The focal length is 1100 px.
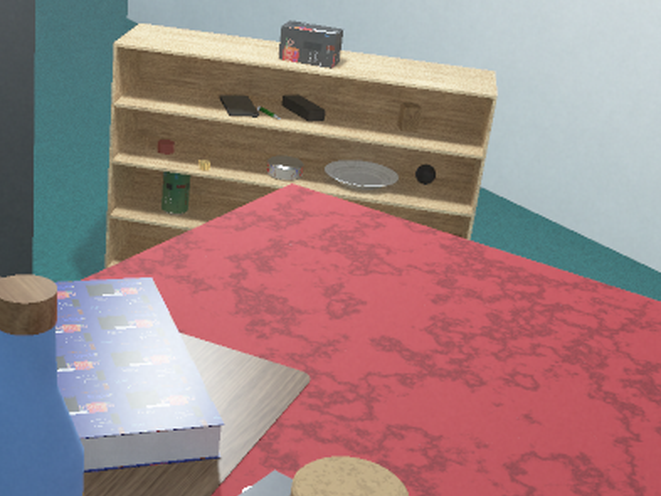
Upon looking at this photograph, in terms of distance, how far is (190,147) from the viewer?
8.835 feet

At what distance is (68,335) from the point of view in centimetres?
87.5

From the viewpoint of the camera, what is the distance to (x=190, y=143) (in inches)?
106.93

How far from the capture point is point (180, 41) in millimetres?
2515

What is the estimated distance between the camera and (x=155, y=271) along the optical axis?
107.3 centimetres

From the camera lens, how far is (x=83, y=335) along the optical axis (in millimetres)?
878

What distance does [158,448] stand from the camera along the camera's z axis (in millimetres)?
778

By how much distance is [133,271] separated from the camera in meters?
1.067

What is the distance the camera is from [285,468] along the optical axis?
800 millimetres
